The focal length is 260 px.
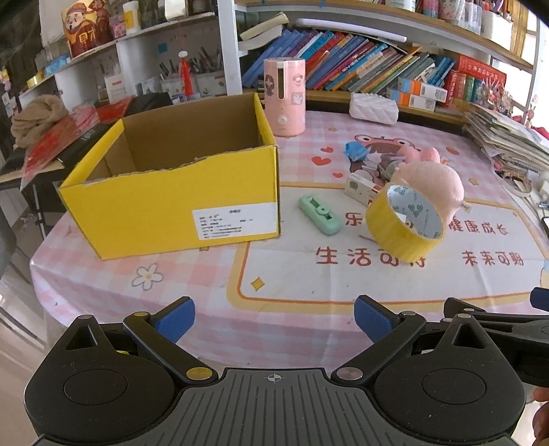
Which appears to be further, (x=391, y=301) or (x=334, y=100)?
(x=334, y=100)

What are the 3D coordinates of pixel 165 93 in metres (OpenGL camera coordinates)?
(-0.346, 0.448, -0.655)

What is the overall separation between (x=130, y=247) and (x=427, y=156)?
17.47 inches

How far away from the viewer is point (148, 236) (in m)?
0.26

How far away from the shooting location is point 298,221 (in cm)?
31.8

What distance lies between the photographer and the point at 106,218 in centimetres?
22.9

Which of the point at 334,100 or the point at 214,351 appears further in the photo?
the point at 334,100

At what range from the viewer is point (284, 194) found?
0.36 m

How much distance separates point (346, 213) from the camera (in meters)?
0.33

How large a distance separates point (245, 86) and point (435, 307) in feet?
2.41

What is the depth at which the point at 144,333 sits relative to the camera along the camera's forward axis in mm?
78

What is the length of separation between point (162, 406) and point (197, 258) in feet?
0.80

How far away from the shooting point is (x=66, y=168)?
18.54 inches

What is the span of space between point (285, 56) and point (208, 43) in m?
0.37

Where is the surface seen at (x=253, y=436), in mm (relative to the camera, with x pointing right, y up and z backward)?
(-4, -39, -39)

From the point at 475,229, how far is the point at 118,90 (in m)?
1.10

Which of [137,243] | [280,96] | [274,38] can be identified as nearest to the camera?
[137,243]

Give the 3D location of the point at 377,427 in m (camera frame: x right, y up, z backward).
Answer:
(0.021, -0.040, -0.039)

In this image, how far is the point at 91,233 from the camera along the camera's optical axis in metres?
0.24

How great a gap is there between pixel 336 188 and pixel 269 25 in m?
0.52

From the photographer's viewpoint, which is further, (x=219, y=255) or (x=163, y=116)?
(x=163, y=116)

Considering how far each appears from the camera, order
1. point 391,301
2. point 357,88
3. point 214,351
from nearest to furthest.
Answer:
point 391,301
point 214,351
point 357,88

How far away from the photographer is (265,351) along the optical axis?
0.27 meters
